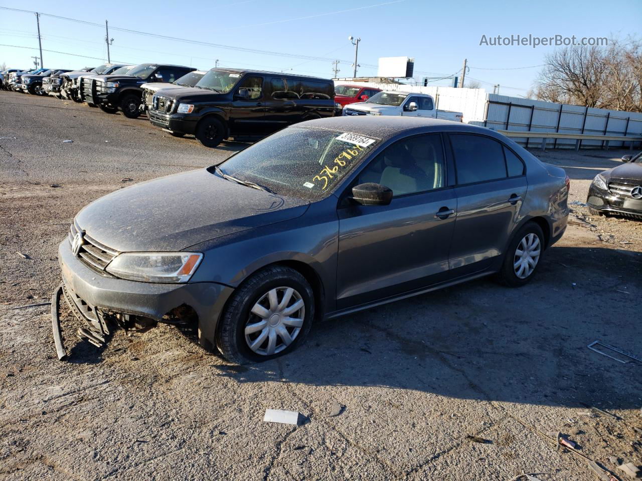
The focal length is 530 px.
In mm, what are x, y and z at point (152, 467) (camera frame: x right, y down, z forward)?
(-851, 1147, 2676)

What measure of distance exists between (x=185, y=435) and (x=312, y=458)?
0.72 meters

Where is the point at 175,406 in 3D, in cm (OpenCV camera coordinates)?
(-87, 100, 319)

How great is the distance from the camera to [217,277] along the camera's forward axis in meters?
3.38

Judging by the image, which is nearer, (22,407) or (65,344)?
(22,407)

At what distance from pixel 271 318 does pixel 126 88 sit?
16.3m

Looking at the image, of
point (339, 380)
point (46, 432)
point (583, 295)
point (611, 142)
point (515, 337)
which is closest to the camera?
point (46, 432)

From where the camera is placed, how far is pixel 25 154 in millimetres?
10789

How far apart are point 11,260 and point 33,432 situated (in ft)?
9.24

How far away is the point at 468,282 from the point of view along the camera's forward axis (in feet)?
18.9

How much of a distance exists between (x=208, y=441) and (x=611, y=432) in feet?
8.03

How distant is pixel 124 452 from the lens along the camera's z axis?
2.77 m

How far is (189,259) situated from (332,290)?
3.86 feet

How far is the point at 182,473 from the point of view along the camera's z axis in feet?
8.70

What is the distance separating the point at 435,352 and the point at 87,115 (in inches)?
685

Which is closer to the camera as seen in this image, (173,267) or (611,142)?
(173,267)

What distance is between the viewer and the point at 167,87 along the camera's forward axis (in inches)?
583

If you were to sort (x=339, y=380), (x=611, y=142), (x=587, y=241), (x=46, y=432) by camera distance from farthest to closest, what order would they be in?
(x=611, y=142) → (x=587, y=241) → (x=339, y=380) → (x=46, y=432)

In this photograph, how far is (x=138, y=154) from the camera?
40.3ft

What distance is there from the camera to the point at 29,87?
29.2 meters

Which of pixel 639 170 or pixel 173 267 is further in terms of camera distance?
pixel 639 170

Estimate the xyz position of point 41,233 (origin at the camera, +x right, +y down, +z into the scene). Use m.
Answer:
(-3.16, -0.08, 6.01)

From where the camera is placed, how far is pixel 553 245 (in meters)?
7.53
